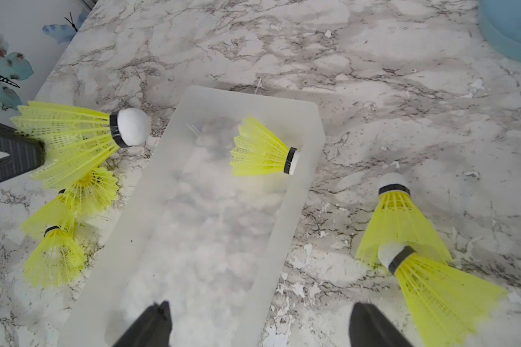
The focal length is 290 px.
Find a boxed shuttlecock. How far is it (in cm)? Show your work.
Position in the image: (261, 149)
Opposite edges: (263, 125), (263, 174)
Apparent size = 174 - 125 = 49 px
Actual size ≈ 4.8 cm
Depth = focal length · actual size / apparent size = 290 · 4.8 / 49 = 28.4 cm
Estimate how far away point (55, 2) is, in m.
0.654
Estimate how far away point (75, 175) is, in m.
0.187
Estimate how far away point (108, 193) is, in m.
0.397
